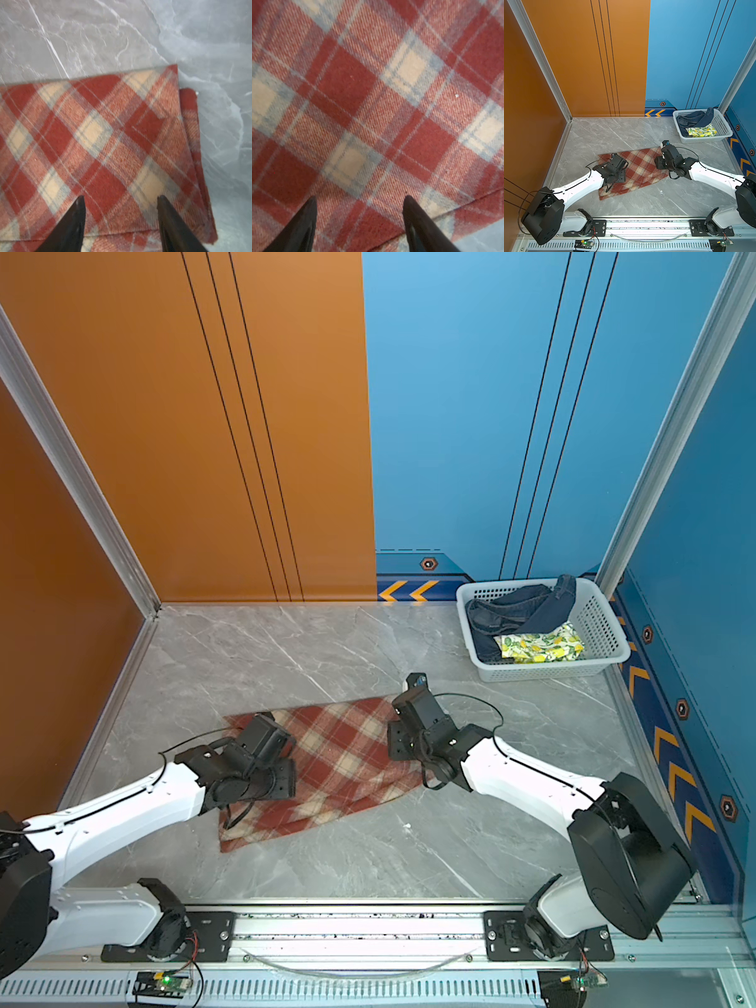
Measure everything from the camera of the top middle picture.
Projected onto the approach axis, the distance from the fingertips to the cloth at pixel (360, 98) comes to 5.2 cm.
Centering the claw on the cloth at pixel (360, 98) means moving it 0.1 cm to the right and 5.3 cm up.
